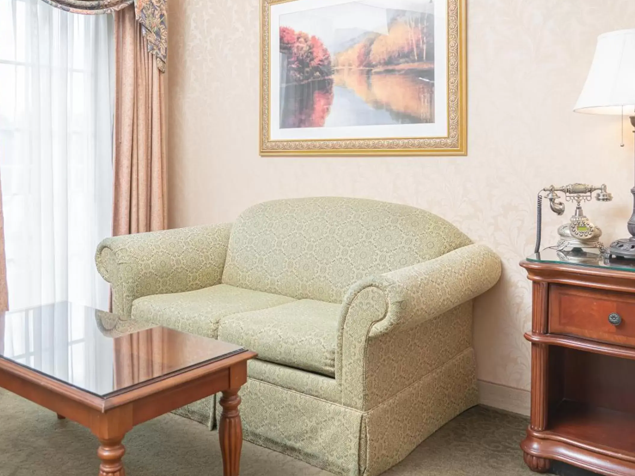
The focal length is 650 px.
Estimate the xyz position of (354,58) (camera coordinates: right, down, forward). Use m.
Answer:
(0.20, -0.97, 3.52)

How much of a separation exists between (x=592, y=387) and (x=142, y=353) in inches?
76.1

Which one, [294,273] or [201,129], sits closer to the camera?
[294,273]

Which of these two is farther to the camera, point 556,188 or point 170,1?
point 170,1

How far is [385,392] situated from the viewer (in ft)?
8.21

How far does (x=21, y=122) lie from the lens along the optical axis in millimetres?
3587

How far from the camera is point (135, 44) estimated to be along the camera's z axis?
13.3ft

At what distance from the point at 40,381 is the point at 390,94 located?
2.23 meters

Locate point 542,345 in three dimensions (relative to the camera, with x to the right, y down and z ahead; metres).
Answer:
(0.85, 0.41, 2.50)

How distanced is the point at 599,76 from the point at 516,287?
1.08m

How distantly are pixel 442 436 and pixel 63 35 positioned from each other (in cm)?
301

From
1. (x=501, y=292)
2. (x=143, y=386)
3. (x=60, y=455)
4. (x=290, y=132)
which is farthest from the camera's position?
(x=290, y=132)

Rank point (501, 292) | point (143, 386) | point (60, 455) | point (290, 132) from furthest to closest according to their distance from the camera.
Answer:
point (290, 132) > point (501, 292) > point (60, 455) > point (143, 386)

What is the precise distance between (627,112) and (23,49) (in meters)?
3.08

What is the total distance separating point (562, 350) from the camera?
2876 millimetres

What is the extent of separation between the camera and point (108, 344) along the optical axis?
2.31 m

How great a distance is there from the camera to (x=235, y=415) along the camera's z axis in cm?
225

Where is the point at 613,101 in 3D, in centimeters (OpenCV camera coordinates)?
(103, -48, 232)

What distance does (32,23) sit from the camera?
141 inches

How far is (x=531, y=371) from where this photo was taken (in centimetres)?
277

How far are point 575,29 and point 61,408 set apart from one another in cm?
253

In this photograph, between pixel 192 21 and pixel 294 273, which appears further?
pixel 192 21

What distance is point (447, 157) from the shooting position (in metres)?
3.24
